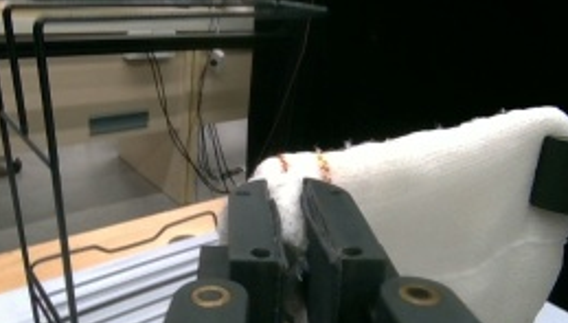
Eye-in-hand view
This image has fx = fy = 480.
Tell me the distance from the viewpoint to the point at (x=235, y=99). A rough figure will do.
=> 1840 mm.
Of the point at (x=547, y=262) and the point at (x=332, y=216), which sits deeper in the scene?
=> The point at (x=547, y=262).
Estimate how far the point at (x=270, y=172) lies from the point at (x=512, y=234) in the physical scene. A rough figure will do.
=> 89 mm.
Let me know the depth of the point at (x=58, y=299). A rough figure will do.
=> 399 mm.
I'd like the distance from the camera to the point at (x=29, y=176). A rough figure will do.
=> 1875 mm.
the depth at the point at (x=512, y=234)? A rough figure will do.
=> 159 mm.
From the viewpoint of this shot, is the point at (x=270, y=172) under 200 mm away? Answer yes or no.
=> Yes.
